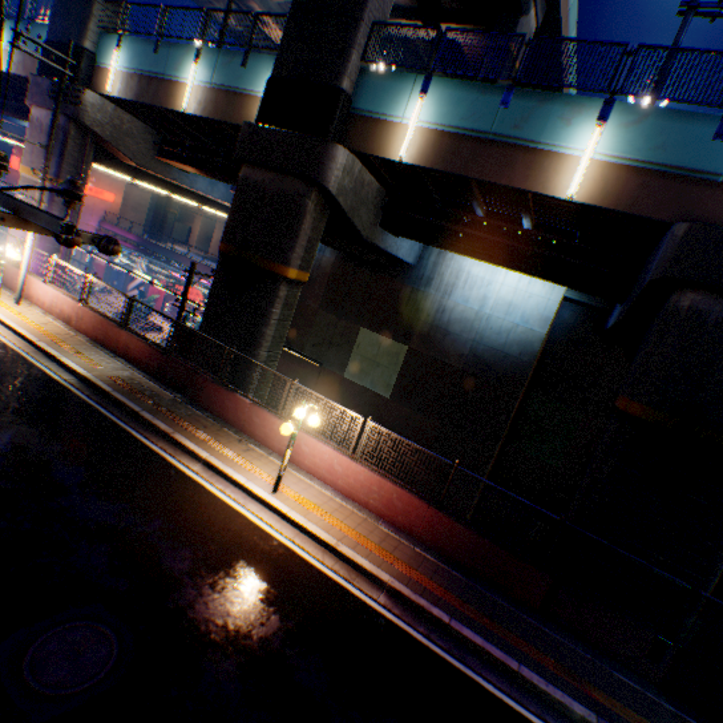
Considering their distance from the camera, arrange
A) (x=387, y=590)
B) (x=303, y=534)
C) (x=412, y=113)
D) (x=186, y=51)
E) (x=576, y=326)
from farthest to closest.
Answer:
(x=576, y=326) → (x=186, y=51) → (x=412, y=113) → (x=303, y=534) → (x=387, y=590)

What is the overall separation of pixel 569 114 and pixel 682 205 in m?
3.63

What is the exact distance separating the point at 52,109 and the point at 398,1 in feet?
73.9

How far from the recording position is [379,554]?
963 cm

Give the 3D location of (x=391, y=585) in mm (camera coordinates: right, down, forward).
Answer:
(621, 4625, 8835)

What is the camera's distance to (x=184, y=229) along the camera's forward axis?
3043 inches

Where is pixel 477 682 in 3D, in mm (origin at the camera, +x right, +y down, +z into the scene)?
(2038, 5620, 7495)

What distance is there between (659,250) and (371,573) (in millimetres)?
10190

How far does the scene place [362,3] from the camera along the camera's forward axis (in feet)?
41.8

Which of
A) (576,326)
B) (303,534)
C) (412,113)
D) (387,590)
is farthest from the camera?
(576,326)

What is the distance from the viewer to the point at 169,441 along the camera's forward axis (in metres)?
11.6

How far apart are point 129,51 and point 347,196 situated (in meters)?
12.8

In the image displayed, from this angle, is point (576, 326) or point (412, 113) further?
point (576, 326)

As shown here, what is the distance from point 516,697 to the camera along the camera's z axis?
24.5 feet

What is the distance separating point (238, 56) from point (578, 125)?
12424mm

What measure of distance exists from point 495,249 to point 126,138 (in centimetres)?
1877

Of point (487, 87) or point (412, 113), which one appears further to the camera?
point (412, 113)

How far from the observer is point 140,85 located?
1810cm

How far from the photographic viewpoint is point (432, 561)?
10.1 metres

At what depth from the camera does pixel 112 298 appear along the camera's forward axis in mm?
47411

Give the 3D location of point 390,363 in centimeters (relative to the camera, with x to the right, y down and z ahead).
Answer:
(155, 12, 2290)

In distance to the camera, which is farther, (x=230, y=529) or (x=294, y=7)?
(x=294, y=7)

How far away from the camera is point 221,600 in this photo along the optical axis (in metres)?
7.34
